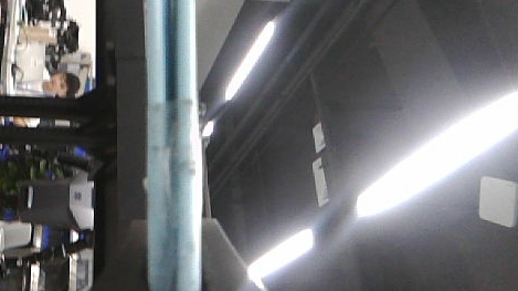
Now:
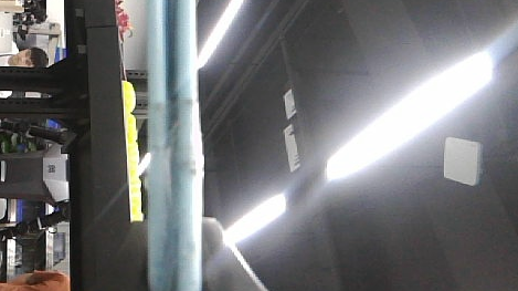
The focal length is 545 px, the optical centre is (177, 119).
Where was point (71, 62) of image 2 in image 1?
[100, 92]
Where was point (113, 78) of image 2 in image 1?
[140, 108]
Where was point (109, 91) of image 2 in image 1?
[136, 120]
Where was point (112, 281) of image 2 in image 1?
on the gripper
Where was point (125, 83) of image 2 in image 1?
hidden
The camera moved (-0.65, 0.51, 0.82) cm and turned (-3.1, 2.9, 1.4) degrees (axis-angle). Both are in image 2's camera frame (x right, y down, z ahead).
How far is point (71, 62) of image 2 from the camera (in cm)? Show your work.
In image 1: (100, 92)
Lens distortion: small
With the camera's turn undone = (100, 92) rotated by (3.1, -2.9, -1.4) degrees = (70, 64)
Disparity in y = 64 − 62 = 2 px, too small to triangulate
Depth ≈ 204.2 cm
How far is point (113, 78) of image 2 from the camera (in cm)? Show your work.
In image 1: (140, 108)
Lens distortion: small
With the camera's turn undone = (140, 108) rotated by (3.1, -2.9, -1.4) degrees = (111, 80)
Disparity in x = 111 − 113 = -2 px, too small to triangulate
Depth ≈ 167.2 cm
